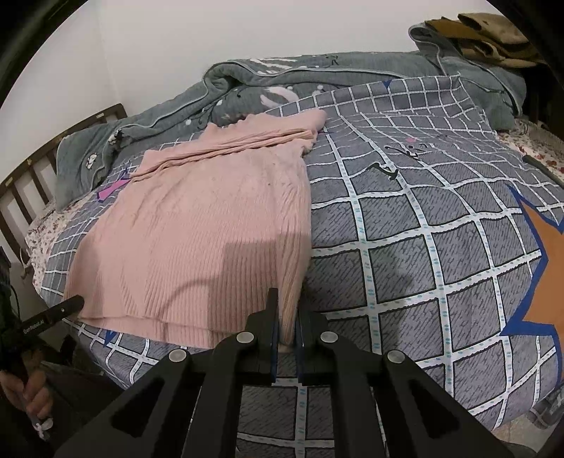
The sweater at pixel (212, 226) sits 16.0 centimeters from the camera.
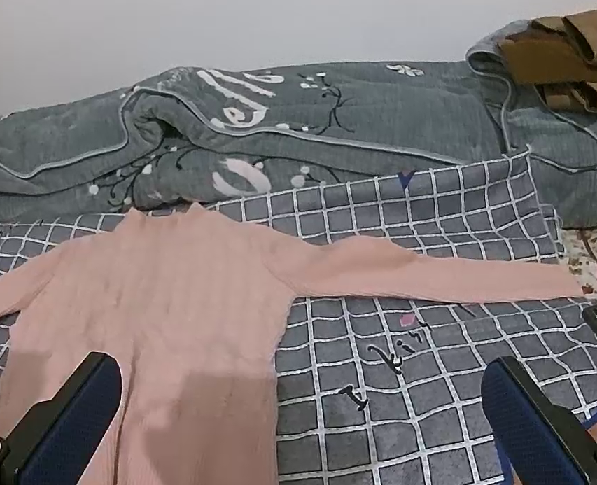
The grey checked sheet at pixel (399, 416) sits 35.1 centimeters from the camera.
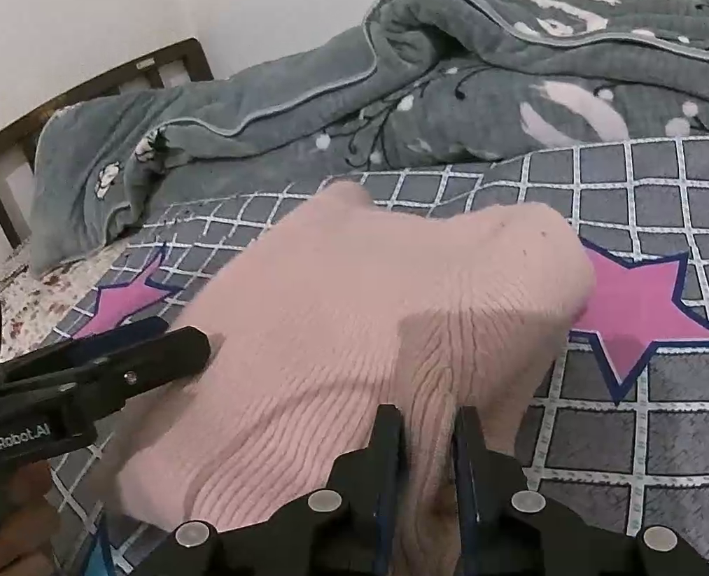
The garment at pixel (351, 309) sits 18.9 centimeters from the camera.
